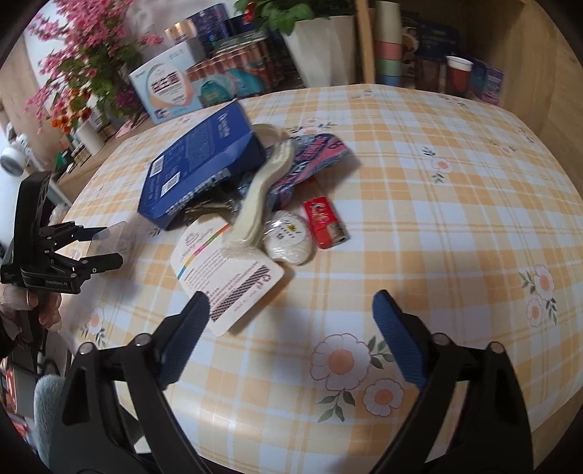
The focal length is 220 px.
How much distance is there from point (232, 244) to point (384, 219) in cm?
12.8

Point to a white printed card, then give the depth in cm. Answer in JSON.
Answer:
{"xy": [225, 269], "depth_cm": 16.6}

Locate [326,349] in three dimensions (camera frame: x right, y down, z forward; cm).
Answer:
(2.2, 7.5, 13.1)

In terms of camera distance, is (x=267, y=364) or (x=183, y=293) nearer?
(x=267, y=364)

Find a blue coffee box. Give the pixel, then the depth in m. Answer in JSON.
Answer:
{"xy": [203, 160], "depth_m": 0.196}

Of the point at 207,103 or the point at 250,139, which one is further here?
the point at 207,103

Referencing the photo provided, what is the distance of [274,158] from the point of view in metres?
0.20

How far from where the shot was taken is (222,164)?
186mm

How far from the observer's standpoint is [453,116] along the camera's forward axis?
0.27 m

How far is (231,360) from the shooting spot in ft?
0.45

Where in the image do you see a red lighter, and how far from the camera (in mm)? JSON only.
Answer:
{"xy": [324, 222], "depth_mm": 179}

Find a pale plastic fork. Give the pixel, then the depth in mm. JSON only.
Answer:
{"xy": [254, 203], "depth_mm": 174}

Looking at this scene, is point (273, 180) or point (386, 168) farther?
point (386, 168)

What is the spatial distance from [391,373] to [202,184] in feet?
0.69

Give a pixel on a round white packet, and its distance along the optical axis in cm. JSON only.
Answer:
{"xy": [289, 236], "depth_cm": 17.2}

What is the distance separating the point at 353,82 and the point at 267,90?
0.21m

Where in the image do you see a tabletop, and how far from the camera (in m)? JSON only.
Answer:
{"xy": [418, 218], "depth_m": 0.174}

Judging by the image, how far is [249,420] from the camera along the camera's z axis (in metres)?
0.11

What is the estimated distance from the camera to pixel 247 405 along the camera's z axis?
115 mm

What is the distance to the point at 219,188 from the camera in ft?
0.70

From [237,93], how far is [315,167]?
16.36 inches

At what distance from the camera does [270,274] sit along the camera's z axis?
15.9cm

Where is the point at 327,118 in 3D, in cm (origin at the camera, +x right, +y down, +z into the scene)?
(5.3, -17.5, 30.6)
